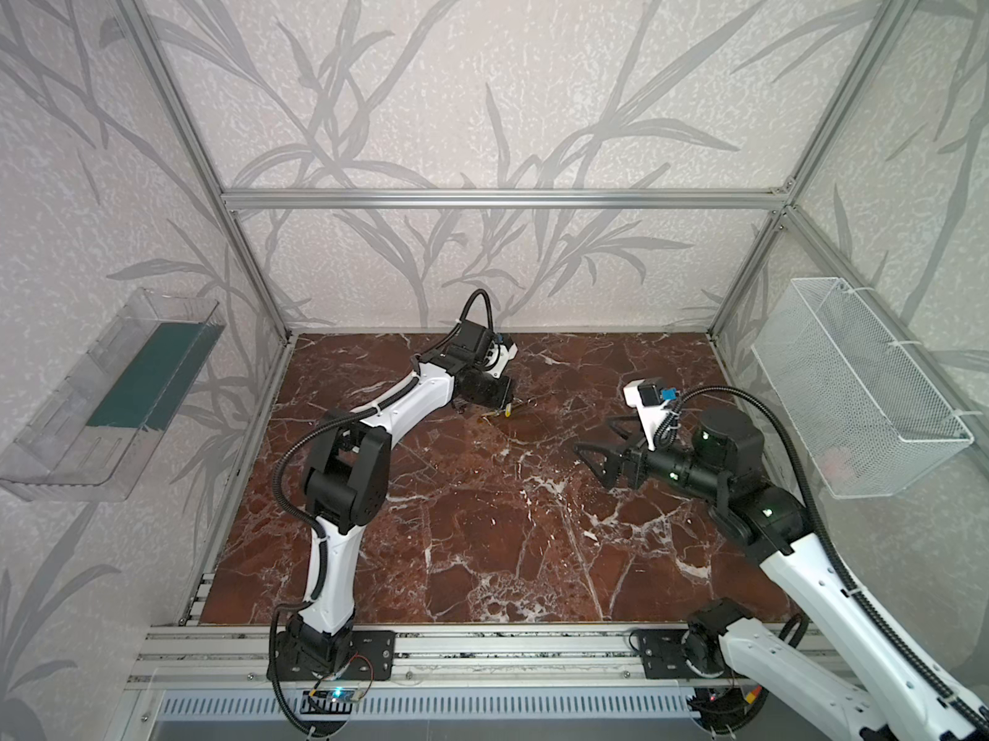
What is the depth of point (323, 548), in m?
0.584
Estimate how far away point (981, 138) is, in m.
0.624
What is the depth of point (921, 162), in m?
0.706
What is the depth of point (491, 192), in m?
0.981
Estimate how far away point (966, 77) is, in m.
0.645
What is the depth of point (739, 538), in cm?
51.1
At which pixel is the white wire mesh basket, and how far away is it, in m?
(866, 432), 0.784 m
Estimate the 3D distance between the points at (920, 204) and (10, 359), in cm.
129.8
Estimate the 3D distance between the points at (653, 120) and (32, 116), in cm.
96.5
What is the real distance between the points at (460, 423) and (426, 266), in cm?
39.9
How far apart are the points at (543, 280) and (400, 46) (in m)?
0.589
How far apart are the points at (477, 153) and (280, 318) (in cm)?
68.1
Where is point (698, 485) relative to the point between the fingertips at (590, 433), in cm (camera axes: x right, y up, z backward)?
11.0, -5.0, 11.9
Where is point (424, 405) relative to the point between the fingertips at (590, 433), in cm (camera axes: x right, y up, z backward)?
-25.0, 4.7, 4.4
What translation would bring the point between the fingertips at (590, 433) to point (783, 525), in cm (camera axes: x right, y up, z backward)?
16.5, -7.4, 20.0
